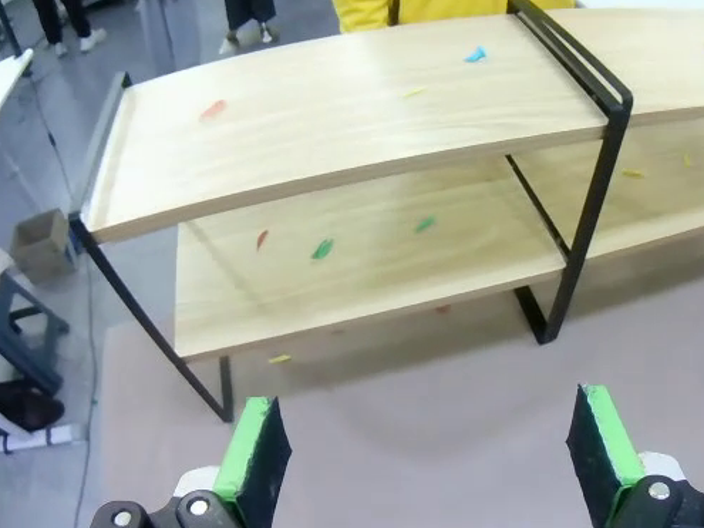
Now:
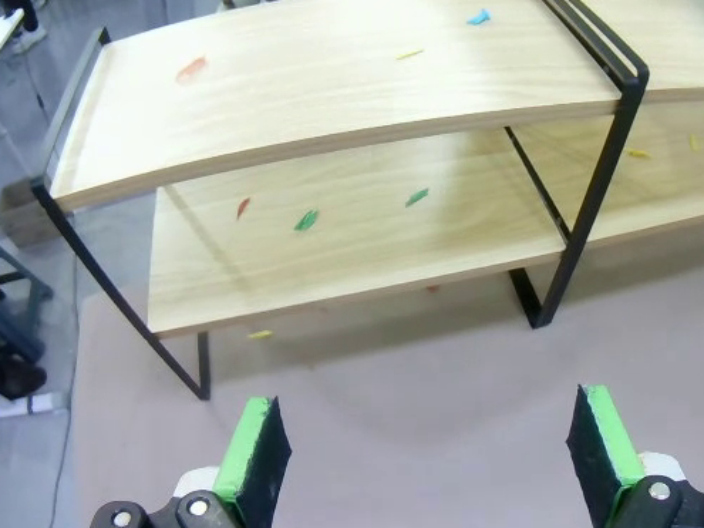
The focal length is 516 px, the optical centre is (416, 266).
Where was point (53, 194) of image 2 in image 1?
[89, 228]
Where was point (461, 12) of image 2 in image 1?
[459, 50]
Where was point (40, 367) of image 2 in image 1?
[58, 400]
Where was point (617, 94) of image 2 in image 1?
[605, 120]
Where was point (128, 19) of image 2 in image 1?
[134, 56]
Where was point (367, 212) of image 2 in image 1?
[378, 240]
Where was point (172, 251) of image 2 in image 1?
[196, 281]
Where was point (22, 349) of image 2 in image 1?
[39, 382]
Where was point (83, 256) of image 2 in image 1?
[116, 286]
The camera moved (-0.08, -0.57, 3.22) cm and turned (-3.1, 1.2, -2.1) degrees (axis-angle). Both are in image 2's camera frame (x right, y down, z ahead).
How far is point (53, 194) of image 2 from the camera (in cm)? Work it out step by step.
Same point in image 1: (89, 228)
Lens distortion: too large to triangulate
Estimated depth ≈ 27.5 cm
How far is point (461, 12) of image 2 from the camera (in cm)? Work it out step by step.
Same point in image 1: (459, 50)
Lens distortion: too large to triangulate
Estimated depth ≈ 39.0 cm
